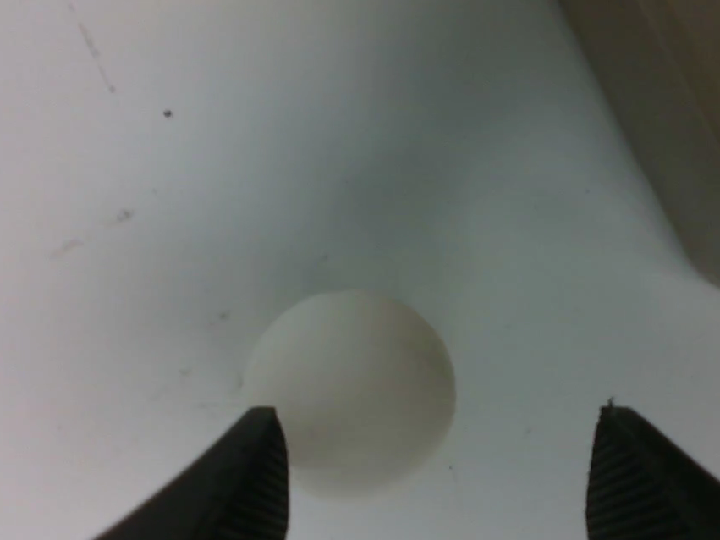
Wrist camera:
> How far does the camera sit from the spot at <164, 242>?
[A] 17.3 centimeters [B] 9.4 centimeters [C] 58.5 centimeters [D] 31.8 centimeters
[A] 17.3 centimeters
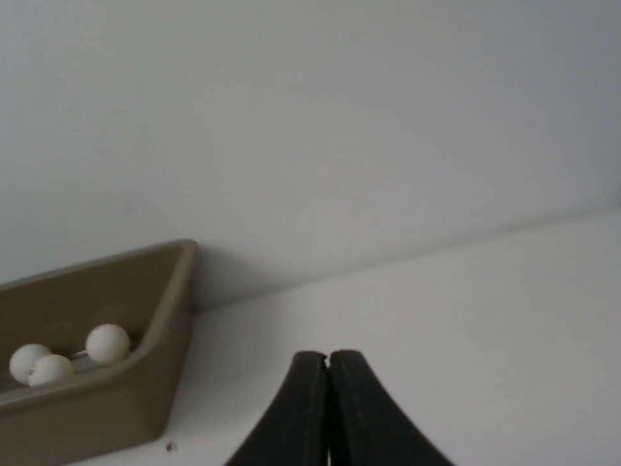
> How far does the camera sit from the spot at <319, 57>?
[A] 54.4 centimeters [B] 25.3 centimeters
[A] 54.4 centimeters
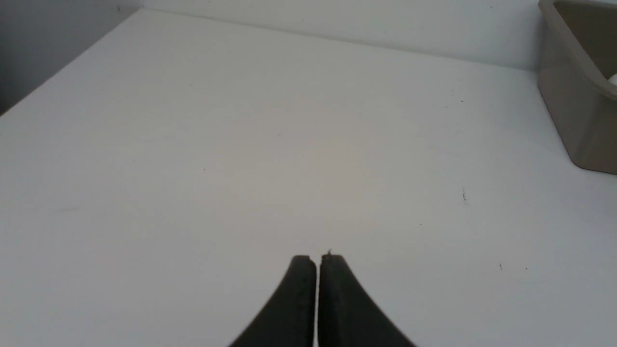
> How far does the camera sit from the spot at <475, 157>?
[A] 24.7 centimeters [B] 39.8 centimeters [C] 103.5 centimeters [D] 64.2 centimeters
[B] 39.8 centimeters
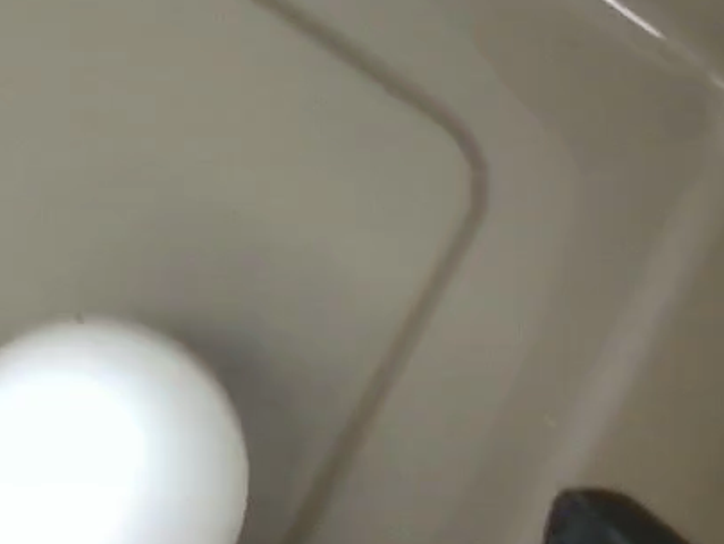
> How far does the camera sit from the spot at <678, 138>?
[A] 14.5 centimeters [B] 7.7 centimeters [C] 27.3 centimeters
[C] 27.3 centimeters
